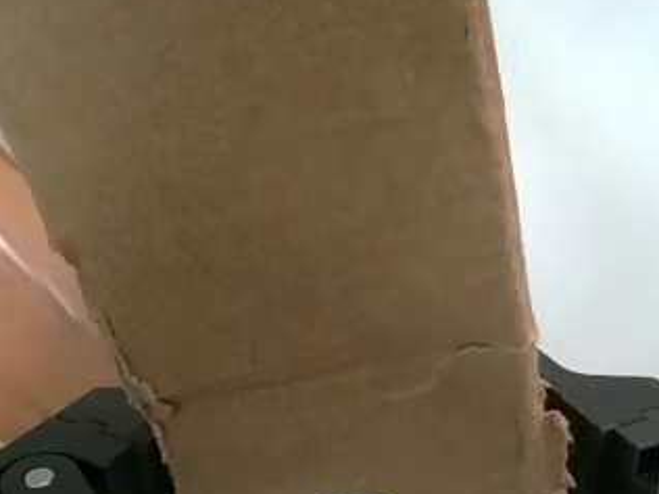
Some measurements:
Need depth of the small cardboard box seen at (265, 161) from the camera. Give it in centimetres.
10.8 centimeters.

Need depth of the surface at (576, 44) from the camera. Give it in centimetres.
40.2 centimeters.

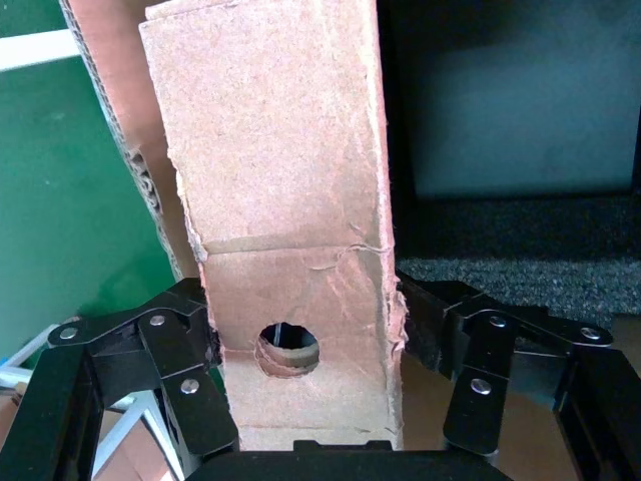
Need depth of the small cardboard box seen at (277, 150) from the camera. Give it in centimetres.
11.0 centimeters.

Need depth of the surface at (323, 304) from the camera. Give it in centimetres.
12.5 centimeters.

